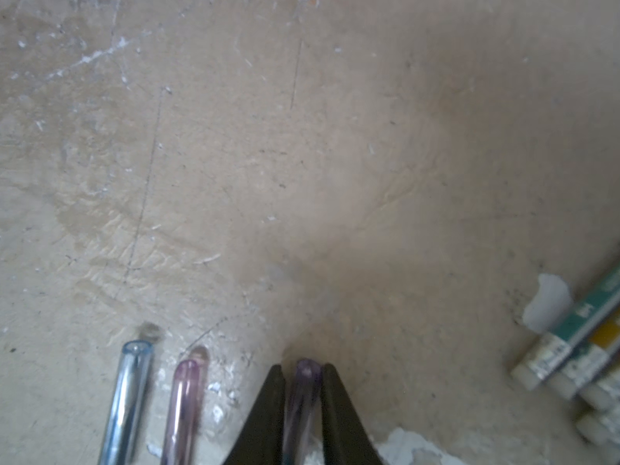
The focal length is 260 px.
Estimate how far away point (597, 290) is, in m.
0.092
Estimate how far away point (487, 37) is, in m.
0.099
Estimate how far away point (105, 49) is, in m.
0.106
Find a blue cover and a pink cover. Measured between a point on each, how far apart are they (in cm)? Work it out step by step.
Blue cover: pixel (129, 387), depth ≈ 9.6 cm
Pink cover: pixel (183, 399), depth ≈ 9.7 cm
Offset in the image plane ≈ 2.0 cm
Depth offset = 9.7 - 9.6 = 0.1 cm
Total distance = √(offset in the image plane² + depth offset²) = √(2.0² + 0.1²) = 2.0 cm
